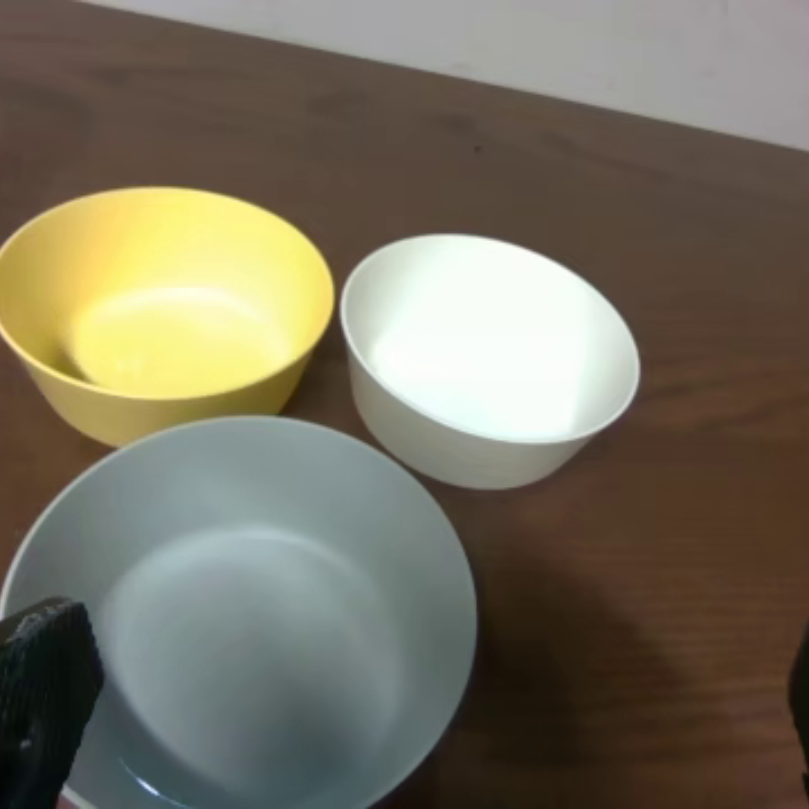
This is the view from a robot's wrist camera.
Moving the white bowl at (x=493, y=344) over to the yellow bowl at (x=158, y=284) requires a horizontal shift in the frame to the left.
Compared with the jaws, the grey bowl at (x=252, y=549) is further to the left in the image.
